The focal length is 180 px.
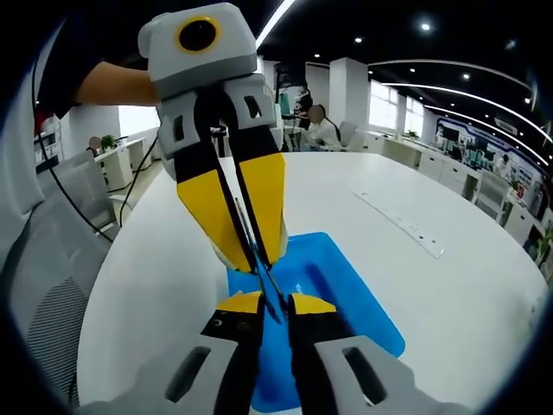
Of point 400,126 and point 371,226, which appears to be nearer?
point 371,226

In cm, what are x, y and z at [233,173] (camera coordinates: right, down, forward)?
(-14.4, -12.5, 57.4)

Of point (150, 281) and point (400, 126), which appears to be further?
point (400, 126)

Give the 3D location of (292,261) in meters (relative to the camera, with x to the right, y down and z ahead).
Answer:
(0.019, 0.063, 0.226)

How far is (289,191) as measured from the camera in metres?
0.452

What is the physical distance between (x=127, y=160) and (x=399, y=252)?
3.899m

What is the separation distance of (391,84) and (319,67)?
238.0 cm

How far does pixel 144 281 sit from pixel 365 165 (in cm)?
83.1

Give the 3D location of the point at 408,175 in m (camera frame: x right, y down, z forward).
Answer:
(0.589, -0.165, 0.661)

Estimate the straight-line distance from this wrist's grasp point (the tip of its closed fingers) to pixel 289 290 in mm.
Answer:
85

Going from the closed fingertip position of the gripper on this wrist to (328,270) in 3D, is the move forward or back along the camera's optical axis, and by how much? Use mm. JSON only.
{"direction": "forward", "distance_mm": 81}

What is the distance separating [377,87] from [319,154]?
5.235m

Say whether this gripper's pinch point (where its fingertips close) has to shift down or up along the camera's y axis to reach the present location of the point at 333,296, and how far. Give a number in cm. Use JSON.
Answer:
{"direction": "down", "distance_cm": 3.7}

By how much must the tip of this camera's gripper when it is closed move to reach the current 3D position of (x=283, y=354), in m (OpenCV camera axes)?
(0.002, 0.073, 0.007)

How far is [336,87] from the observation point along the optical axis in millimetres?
3426

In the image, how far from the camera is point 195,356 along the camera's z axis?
1.67 inches

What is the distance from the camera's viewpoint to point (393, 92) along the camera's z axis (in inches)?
156.56

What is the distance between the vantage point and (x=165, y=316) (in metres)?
0.155

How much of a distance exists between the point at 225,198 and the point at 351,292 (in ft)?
0.519

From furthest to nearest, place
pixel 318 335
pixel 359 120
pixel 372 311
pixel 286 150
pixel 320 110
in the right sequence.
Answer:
pixel 359 120, pixel 286 150, pixel 320 110, pixel 372 311, pixel 318 335

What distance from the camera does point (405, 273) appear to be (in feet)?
0.703

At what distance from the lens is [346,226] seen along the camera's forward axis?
12.69 inches

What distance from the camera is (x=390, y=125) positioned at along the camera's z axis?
445.9cm

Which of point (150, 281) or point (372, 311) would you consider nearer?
point (372, 311)

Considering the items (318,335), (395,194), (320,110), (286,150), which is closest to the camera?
(318,335)

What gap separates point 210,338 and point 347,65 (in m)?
4.658

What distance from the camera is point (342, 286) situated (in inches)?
7.01
